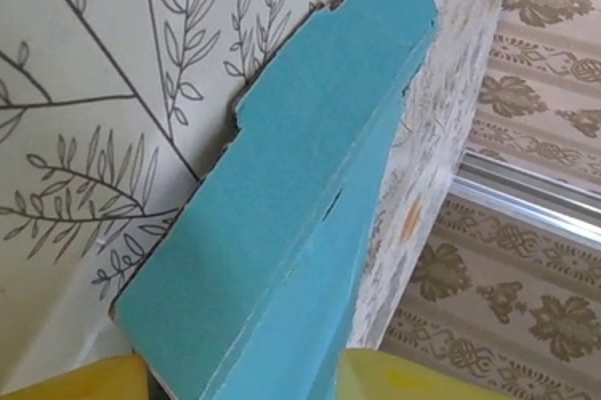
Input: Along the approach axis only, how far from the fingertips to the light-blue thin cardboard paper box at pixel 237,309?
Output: 1.4 cm
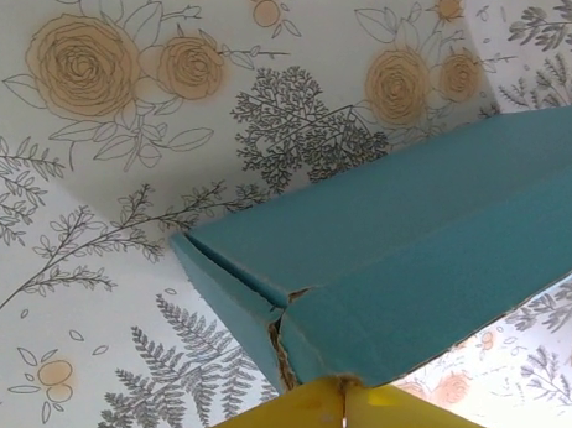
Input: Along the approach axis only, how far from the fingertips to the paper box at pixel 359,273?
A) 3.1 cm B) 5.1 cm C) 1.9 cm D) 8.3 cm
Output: A
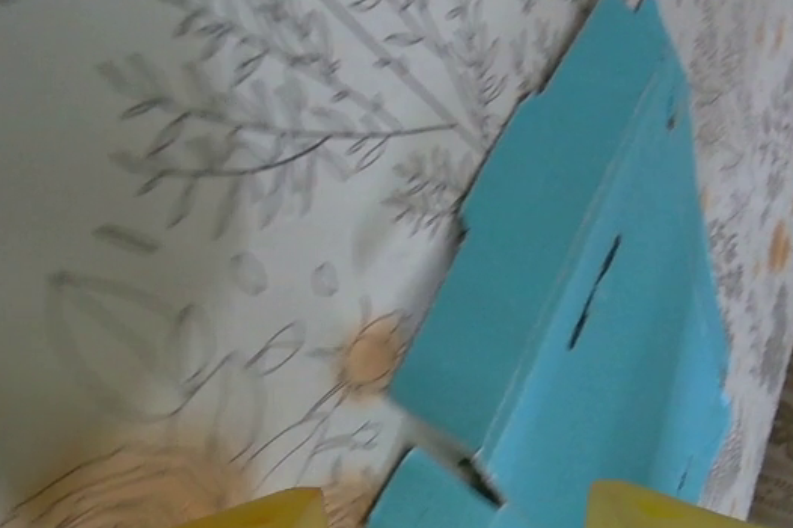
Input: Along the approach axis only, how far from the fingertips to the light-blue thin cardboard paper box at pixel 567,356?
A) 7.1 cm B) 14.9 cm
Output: A
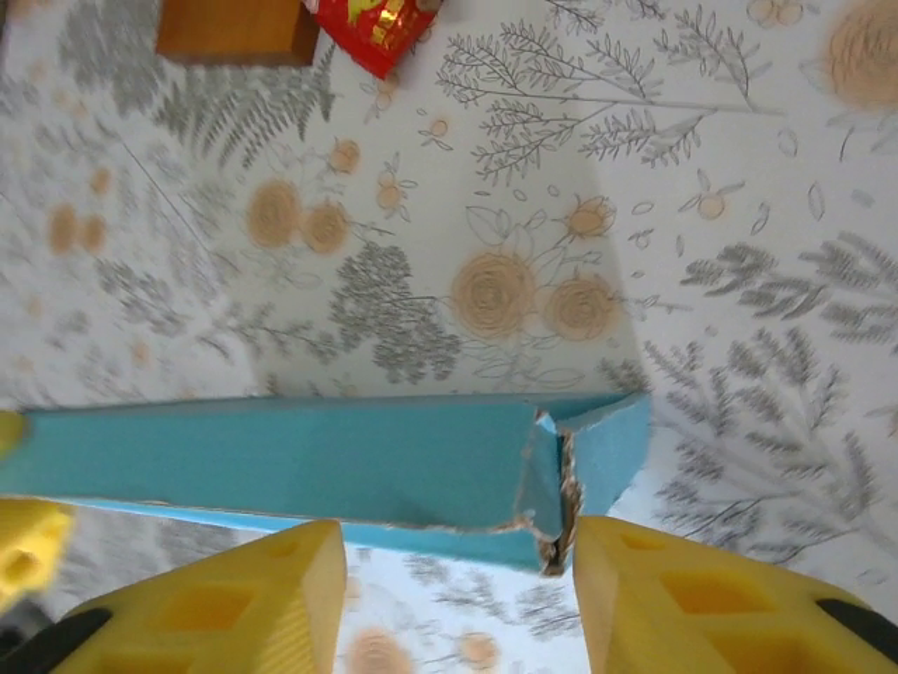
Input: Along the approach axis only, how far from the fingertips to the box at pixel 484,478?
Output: 0.8 cm
